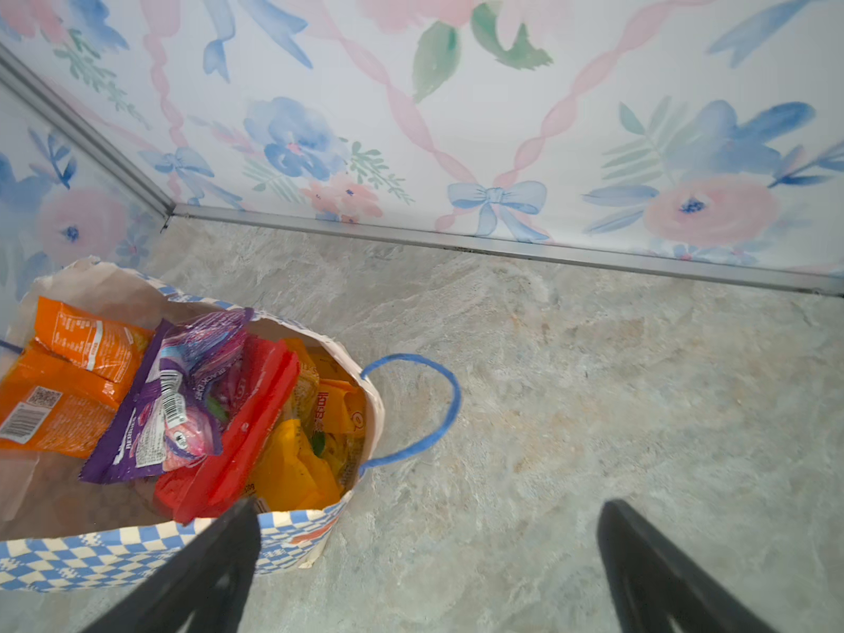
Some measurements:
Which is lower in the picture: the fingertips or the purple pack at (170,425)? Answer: The fingertips
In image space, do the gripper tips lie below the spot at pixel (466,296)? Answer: Yes
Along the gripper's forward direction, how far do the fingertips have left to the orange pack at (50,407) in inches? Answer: About 5.9 inches
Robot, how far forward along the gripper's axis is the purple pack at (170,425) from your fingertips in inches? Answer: About 4.4 inches
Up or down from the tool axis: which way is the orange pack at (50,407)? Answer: Down
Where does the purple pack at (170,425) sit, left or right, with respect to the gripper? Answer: Left
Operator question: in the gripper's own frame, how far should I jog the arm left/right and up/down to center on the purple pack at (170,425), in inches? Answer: Left 6.8 inches; down 2.8 inches
